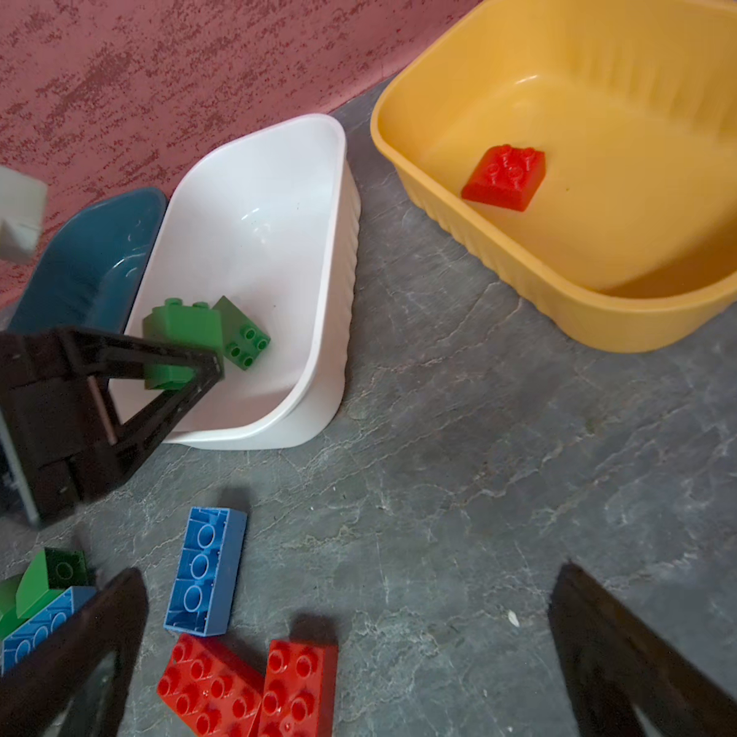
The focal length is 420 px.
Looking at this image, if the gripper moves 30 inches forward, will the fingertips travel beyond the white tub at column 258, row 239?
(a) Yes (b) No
(a)
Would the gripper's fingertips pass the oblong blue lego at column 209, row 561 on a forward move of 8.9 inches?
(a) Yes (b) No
(a)
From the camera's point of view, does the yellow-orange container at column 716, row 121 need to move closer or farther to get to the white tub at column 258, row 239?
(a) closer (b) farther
(b)
